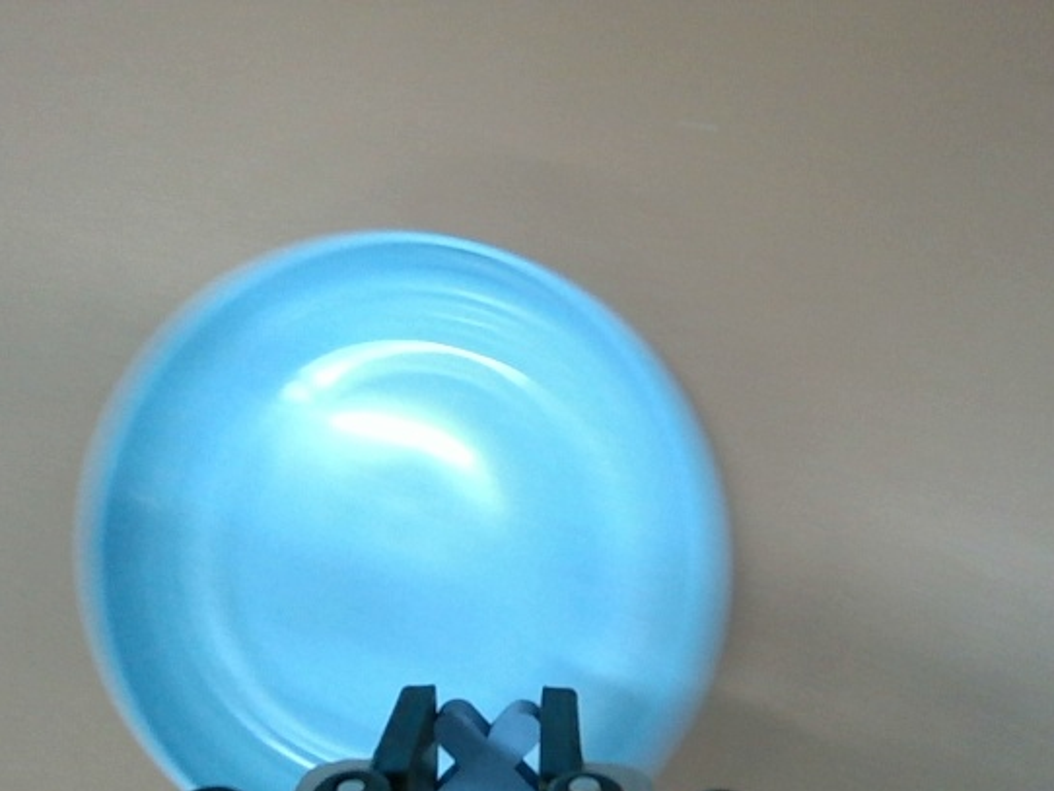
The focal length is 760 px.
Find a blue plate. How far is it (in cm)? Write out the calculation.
Position in the image: (395, 465)
Edge pixels: (81, 545), (716, 480)
Size in pixels = √((716 - 81)² + (545 - 480)²) = 638 px
Physical size ≈ 20.7 cm
Distance from the camera = focal length · physical size / size in pixels = 760 · 20.7 / 638 = 24.7 cm
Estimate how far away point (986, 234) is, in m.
0.239
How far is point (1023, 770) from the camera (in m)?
0.236
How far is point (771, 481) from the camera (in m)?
0.244
